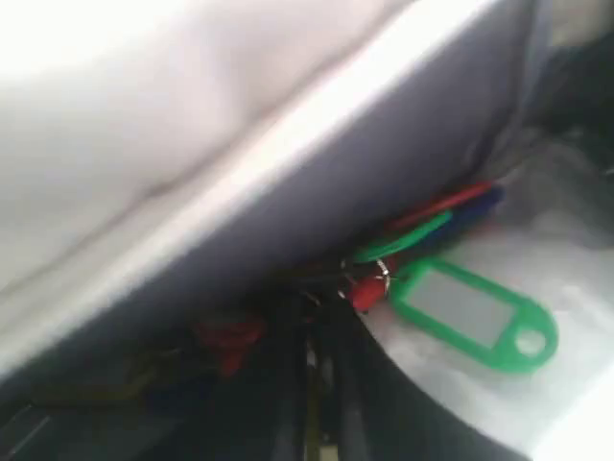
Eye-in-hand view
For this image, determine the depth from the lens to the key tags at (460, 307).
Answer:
137 mm
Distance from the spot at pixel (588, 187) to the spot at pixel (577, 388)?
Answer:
65 mm
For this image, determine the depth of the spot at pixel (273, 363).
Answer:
86 mm
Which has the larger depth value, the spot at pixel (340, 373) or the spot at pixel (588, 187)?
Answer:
the spot at pixel (588, 187)
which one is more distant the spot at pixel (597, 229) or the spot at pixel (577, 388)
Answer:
the spot at pixel (597, 229)
